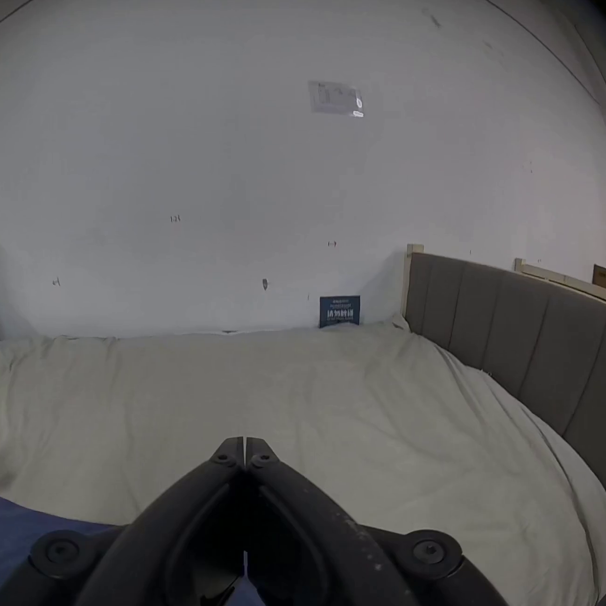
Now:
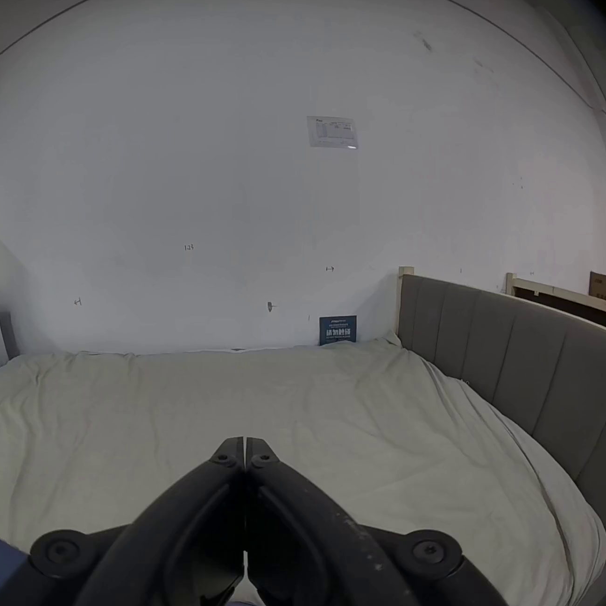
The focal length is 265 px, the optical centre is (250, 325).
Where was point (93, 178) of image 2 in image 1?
[74, 148]
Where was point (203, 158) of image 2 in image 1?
[193, 122]
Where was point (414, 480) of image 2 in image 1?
[442, 493]
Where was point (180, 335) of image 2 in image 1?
[166, 316]
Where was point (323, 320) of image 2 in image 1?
[323, 301]
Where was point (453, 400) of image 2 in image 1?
[476, 394]
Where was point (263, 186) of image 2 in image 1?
[258, 152]
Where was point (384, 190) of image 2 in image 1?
[391, 162]
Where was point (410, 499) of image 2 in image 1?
[439, 517]
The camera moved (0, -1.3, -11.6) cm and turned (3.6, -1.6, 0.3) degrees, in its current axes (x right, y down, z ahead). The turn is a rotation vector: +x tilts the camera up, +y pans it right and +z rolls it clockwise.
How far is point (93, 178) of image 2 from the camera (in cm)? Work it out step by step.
Match in image 1: (74, 148)
Lens distortion: too large to triangulate
Depth by eye ≈ 103.0 cm
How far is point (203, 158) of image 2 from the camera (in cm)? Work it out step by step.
Match in image 1: (193, 122)
Lens distortion: too large to triangulate
Depth by eye ≈ 100.8 cm
